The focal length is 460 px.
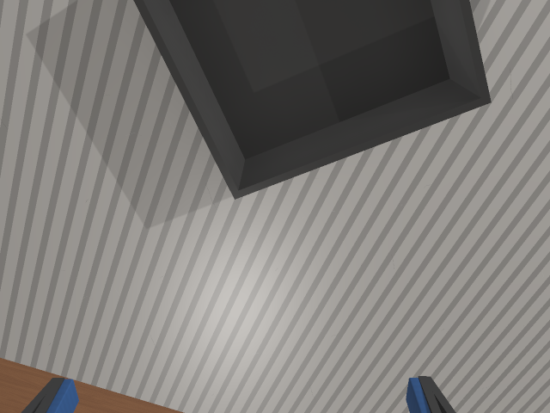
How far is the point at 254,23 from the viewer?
0.983ft

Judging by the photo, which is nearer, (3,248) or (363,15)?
(363,15)

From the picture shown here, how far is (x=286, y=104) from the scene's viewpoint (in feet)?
1.06

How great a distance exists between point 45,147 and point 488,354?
421 mm

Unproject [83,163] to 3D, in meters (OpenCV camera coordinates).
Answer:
(-0.146, -0.033, 0.349)

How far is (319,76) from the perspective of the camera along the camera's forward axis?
314 millimetres

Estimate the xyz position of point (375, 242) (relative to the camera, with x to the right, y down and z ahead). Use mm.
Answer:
(82, 29, 375)

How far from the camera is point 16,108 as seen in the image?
331 millimetres

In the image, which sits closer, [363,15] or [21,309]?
[363,15]

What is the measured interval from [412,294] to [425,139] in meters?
0.14

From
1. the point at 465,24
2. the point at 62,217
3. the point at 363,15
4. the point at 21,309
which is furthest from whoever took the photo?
the point at 21,309

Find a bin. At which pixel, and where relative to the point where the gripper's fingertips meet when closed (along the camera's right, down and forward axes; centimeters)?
(314,77), offset (3.5, -13.2, 20.5)

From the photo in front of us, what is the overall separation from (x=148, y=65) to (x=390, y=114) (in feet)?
0.55

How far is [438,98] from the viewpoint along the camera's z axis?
28.9 centimetres

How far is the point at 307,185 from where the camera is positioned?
35.4cm

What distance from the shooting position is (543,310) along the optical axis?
40.2cm

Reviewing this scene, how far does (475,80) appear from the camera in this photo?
0.26 meters

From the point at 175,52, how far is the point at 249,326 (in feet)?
0.83
